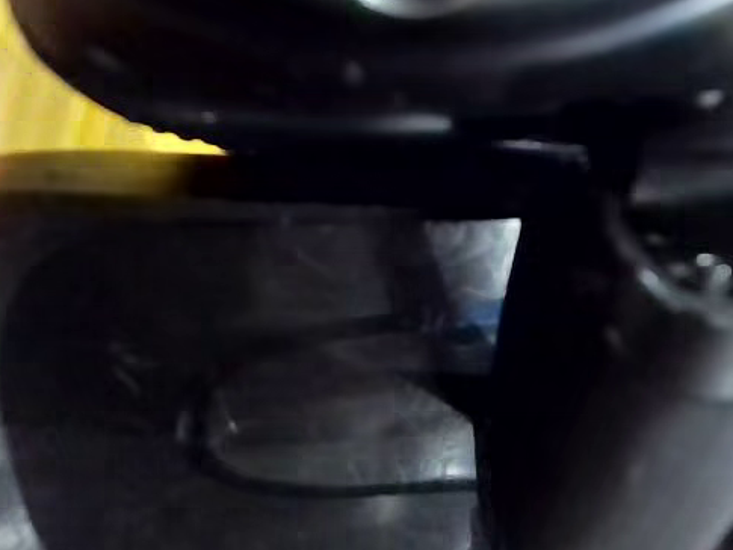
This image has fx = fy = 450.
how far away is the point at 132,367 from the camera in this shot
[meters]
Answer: 0.084 meters
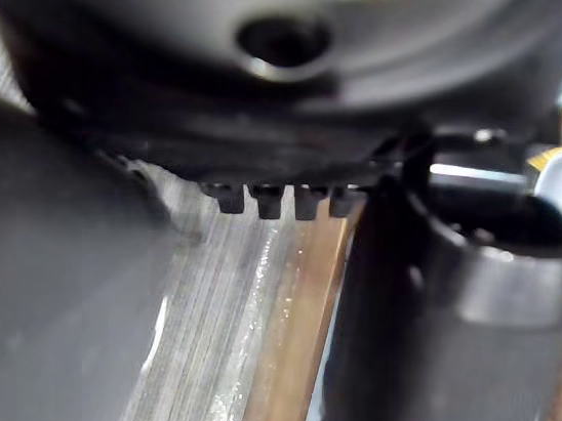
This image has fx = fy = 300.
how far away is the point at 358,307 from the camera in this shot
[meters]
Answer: 0.060 meters
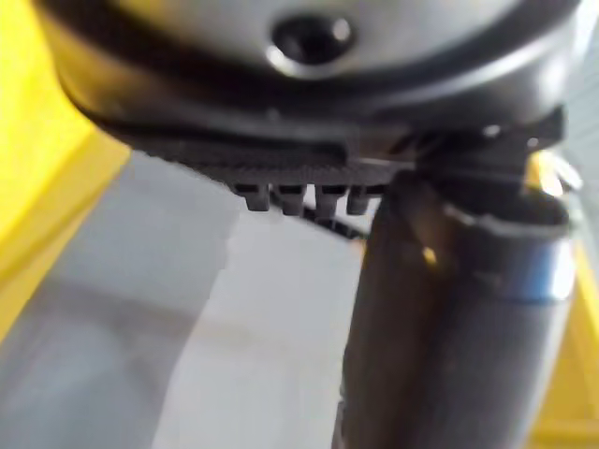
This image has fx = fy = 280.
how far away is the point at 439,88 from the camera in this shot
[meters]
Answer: 0.046 meters
